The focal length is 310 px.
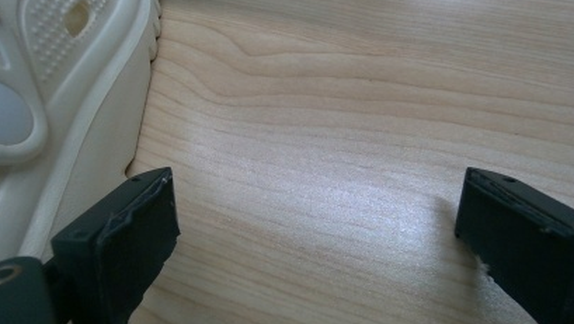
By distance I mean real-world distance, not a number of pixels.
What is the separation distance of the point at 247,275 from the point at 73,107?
0.269 feet

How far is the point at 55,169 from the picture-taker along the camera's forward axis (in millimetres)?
91

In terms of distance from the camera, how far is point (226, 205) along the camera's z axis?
0.116m

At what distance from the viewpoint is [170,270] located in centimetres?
10.9

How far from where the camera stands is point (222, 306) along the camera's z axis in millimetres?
102

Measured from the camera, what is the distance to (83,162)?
10.0cm

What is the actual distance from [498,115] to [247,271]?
0.363 feet

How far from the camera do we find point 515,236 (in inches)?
2.66

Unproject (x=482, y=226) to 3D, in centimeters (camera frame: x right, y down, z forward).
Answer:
(5.0, 1.6, 7.7)

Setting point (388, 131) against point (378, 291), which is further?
point (388, 131)

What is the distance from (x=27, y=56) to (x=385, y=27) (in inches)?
5.38

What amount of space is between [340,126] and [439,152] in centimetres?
3.8

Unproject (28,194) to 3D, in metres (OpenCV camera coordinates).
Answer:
(-0.070, 0.009, 0.082)

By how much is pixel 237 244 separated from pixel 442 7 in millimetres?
140

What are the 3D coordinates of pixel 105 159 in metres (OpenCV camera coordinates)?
(-0.066, -0.001, 0.111)

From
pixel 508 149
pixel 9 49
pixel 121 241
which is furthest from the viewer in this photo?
pixel 508 149

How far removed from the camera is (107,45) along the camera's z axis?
0.123 metres

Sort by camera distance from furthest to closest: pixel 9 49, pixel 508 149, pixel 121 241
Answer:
1. pixel 508 149
2. pixel 9 49
3. pixel 121 241

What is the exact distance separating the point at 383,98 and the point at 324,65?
3.1 cm

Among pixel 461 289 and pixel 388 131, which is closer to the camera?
pixel 461 289

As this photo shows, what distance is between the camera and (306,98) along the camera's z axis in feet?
0.429

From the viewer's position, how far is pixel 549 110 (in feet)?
0.375
